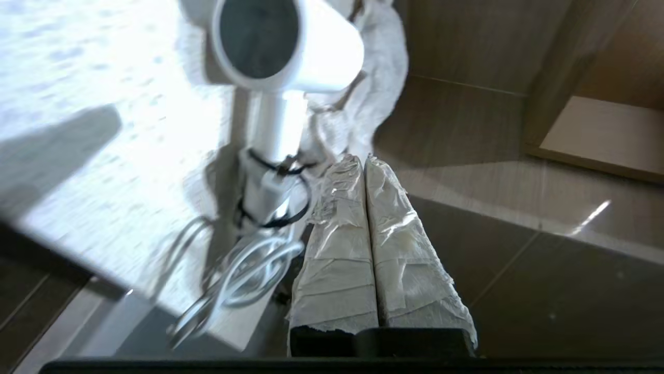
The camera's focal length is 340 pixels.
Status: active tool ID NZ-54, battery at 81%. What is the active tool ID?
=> NZ-54
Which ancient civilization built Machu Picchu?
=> The Inca
the depth at the point at <208, 248> (millimeters)?
=> Maybe 267 mm.
Give me the depth of the point at <607, 107>. In millimeters, please.
=> I'd estimate 537 mm.
depth of the point at <597, 146> relative to the speckled counter at <78, 103>, how much more
In millimeters, please.
=> 344 mm behind.
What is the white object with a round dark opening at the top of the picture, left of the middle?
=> It looks like a white hair dryer.
80 mm — is the point at <112, 256> closer than that to the camera? (Y/N)
=> N
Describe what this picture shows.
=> A gripper with tape-wrapped fingers is near a white hair dryer with a bundled cord on a speckled counter, with a white cloth beside it and brown panels around.
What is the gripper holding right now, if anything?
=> Nothing, it looks empty.
